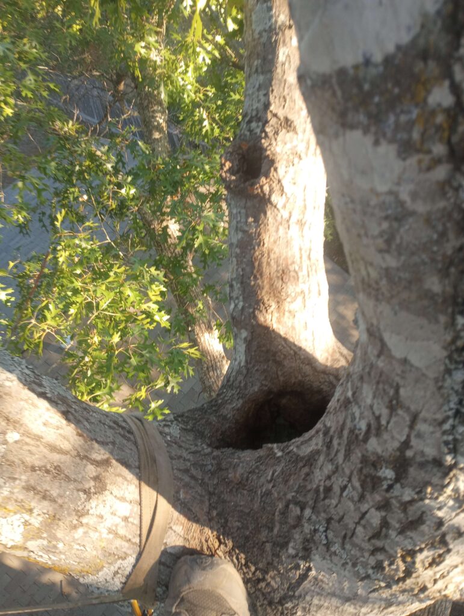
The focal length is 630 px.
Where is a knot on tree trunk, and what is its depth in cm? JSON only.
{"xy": [245, 166], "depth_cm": 97.0}
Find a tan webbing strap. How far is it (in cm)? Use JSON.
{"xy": [150, 508], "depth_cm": 74.7}
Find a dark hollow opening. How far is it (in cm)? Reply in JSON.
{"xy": [278, 418], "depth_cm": 104.1}
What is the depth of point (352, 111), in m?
0.494
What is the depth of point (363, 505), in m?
0.676
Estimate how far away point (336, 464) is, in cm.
70.5
